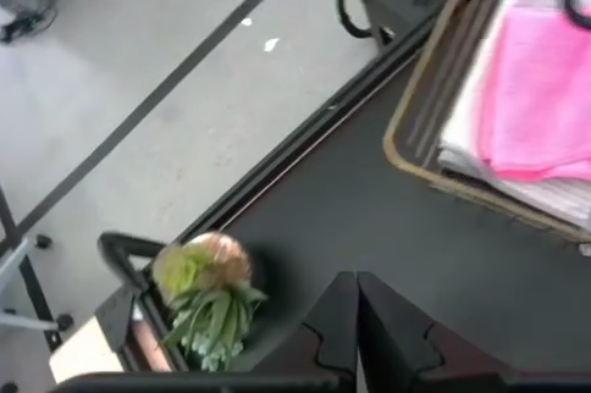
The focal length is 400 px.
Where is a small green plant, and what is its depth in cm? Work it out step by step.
Position in the image: (205, 299)
Edges: (169, 308), (265, 293)
Size in the image = sqrt((265 - 169)^2 + (308 - 293)^2) = 97 px
Physical size ≈ 8.5 cm
Depth = focal length * physical size / size in the image = 400 * 8.5 / 97 = 35.1 cm
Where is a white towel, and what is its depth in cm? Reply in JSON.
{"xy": [537, 188], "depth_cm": 35.9}
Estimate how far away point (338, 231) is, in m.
0.426
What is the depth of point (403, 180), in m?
0.415
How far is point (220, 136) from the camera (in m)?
1.495
